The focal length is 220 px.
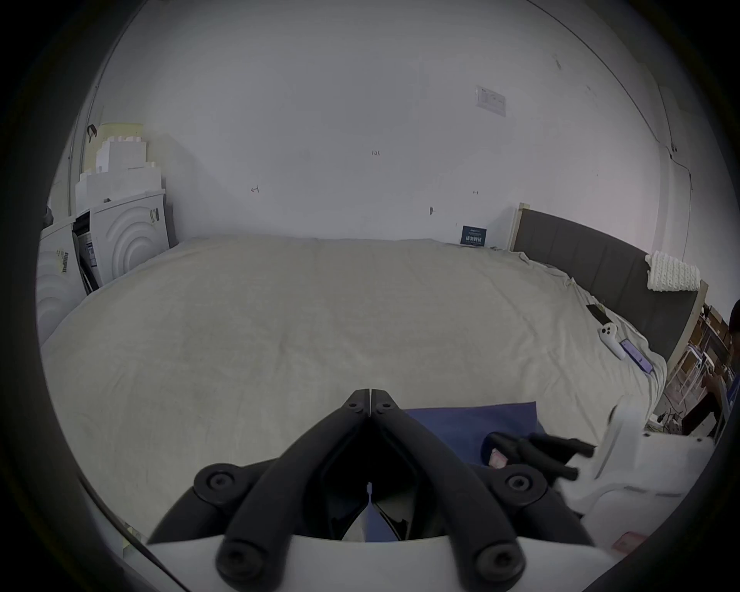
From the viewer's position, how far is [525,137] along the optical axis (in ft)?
3.039

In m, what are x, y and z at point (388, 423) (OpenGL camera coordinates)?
(0.007, -0.050, -0.077)

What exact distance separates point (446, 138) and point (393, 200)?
482mm

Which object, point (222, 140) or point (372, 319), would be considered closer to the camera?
point (372, 319)

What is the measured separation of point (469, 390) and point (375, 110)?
4.101ft

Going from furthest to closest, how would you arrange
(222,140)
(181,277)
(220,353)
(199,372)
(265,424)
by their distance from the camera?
1. (222,140)
2. (181,277)
3. (220,353)
4. (199,372)
5. (265,424)

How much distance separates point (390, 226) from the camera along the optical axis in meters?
1.163

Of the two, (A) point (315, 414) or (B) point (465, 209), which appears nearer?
(A) point (315, 414)

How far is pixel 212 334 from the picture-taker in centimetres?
34.0

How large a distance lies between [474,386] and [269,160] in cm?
127.0

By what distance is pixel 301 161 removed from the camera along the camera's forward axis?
0.955 meters

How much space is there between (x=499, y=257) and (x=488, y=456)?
1073 millimetres

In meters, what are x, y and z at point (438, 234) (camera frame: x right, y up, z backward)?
(0.396, 0.366, -1.207)

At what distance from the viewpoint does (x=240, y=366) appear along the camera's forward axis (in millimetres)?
291

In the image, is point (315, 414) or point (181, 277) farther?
point (181, 277)

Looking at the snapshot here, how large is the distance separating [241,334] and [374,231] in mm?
955

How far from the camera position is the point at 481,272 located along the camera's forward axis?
0.755m

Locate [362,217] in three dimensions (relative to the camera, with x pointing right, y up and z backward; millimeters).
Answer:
(-45, 426, -1127)

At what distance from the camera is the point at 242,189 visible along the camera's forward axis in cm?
97.3

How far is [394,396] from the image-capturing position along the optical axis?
283 mm

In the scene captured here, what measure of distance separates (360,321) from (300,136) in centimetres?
104.2

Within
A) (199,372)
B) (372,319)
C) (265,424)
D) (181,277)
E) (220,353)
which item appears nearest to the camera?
(265,424)

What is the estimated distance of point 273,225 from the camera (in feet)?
3.574
